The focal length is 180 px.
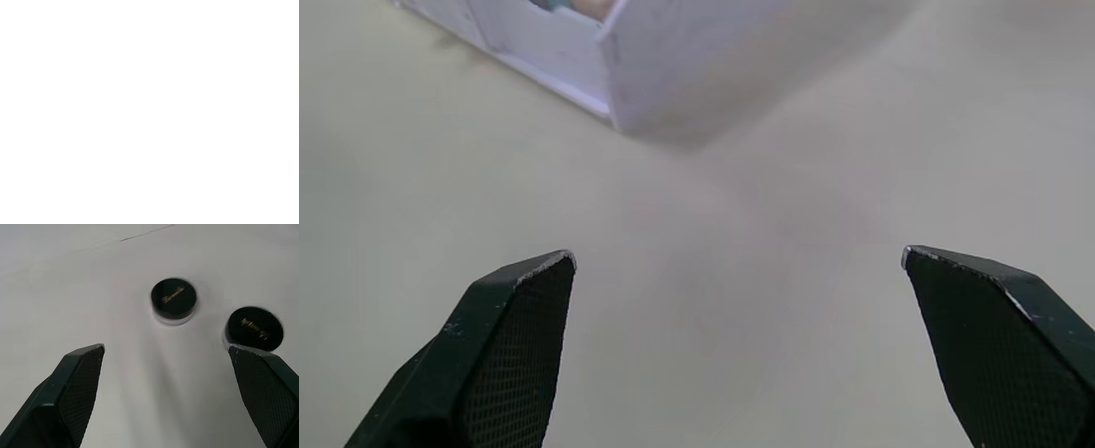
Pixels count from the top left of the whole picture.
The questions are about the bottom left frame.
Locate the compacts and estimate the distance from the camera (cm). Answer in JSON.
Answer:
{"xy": [172, 299], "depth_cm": 20.3}

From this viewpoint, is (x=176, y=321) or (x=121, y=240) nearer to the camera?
(x=176, y=321)

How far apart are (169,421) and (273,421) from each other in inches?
4.61

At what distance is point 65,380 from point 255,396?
74 millimetres

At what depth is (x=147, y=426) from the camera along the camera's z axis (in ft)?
0.554

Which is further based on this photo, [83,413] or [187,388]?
[187,388]

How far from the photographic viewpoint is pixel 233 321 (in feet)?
0.596

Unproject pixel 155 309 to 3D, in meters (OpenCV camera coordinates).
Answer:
(0.007, -0.030, 0.206)

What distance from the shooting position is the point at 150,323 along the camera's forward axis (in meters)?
0.220

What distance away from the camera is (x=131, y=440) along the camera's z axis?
16.3 cm

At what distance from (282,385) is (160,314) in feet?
0.496

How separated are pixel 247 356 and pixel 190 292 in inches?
5.35

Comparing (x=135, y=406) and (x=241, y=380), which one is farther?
(x=135, y=406)

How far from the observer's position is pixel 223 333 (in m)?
0.199

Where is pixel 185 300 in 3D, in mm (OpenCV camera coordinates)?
(39, -38, 201)

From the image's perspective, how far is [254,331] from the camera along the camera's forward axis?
172 millimetres

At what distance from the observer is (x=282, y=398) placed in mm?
61

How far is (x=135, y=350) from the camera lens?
0.207m
